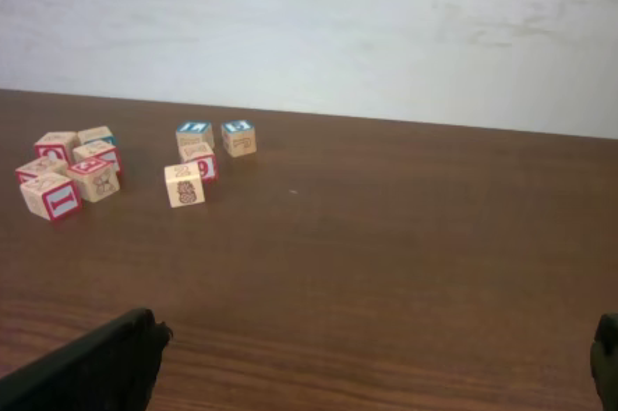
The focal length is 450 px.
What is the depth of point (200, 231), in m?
0.398
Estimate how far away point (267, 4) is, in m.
0.577
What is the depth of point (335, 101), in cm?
63.1
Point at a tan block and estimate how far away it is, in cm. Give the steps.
Pixel: (180, 174)
Opposite edges: (180, 164), (187, 204)
Apparent span = √((187 - 180)² + (204 - 164)²) = 41 px
Actual span ≈ 3.8 cm
Depth = focal length · actual span / apparent span = 450 · 3.8 / 41 = 41.7 cm
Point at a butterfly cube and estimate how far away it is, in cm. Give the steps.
Pixel: (50, 195)
Opposite edges: (41, 176), (62, 218)
Apparent span = √((62 - 41)² + (218 - 176)²) = 47 px
Actual span ≈ 4.2 cm
Depth = focal length · actual span / apparent span = 450 · 4.2 / 47 = 40.2 cm
